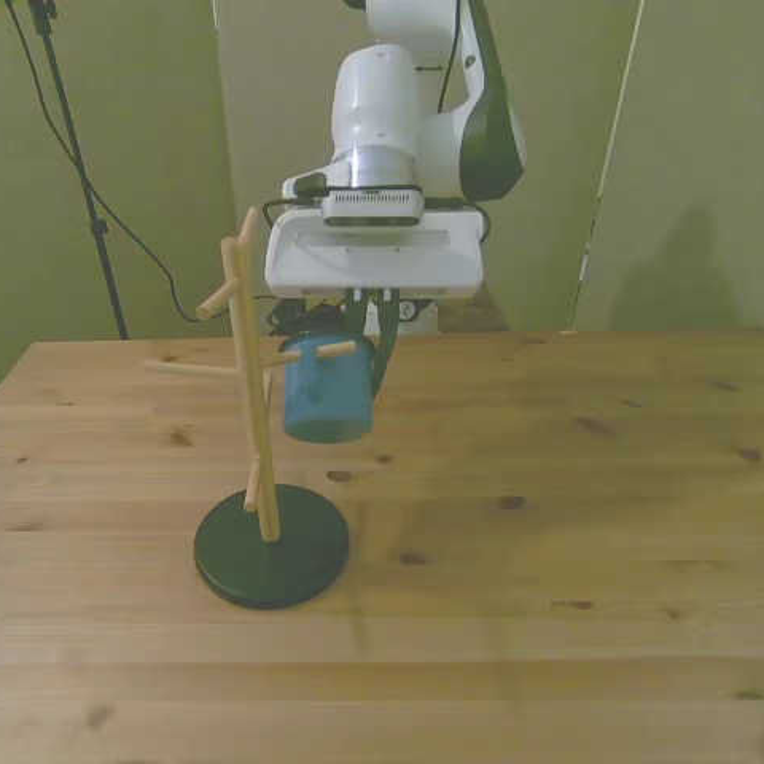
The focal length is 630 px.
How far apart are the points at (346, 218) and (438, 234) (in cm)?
8.6
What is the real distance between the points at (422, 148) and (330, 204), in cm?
13.8
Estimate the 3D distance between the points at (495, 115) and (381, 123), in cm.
12.4
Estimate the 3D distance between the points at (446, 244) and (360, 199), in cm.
8.8
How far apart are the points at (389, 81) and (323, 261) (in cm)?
17.9
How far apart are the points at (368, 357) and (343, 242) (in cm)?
11.1
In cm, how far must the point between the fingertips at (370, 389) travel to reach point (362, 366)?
2.2
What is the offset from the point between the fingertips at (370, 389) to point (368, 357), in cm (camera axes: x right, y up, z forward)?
-0.2, 2.8, -0.5
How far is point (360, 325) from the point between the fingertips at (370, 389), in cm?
5.8
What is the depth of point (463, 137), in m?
0.621
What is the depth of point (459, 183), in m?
0.642
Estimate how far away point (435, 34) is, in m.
0.708
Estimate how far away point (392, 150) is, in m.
0.567
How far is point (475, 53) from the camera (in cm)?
65.9
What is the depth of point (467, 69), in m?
0.664
